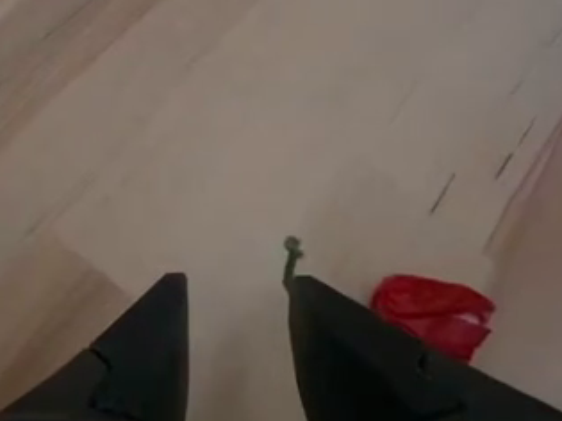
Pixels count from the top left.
**Can you tell how far the cherry at (432, 314) is from the camera?**
13.3 cm

**Can you tell how far the spot at (207, 202) is from the camera?**
13.9 cm

**Can you tell how far the spot at (259, 175) is from the camera?**
14.6 cm

**Can you tell how far the spot at (302, 227) is from the camera?**
14.5 cm

**Can you tell how far the spot at (132, 88) is from the camera?**
14.2 cm

**Can you tell how far the spot at (156, 361) is from the camera?**
6.9 cm

**How far do you reckon the cherry at (432, 314) is from the spot at (132, 88)?**
8.9 cm

**What depth does the camera see the spot at (446, 387) at?**
6.8 cm

